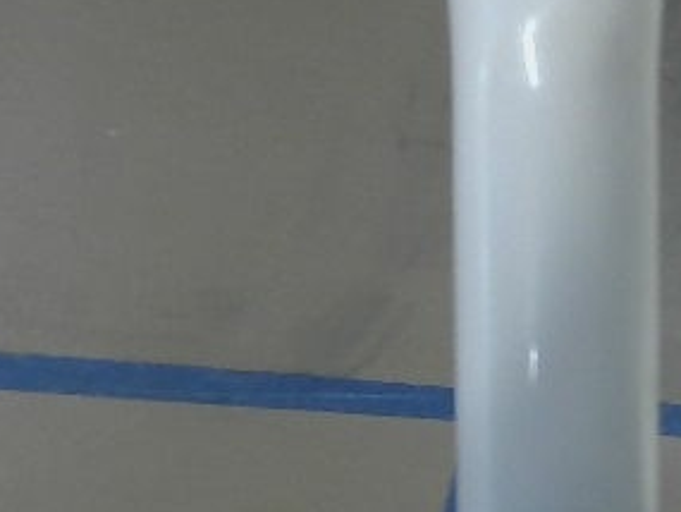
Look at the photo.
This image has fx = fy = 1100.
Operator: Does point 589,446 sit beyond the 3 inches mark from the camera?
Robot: yes
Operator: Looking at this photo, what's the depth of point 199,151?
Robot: around 0.258 metres
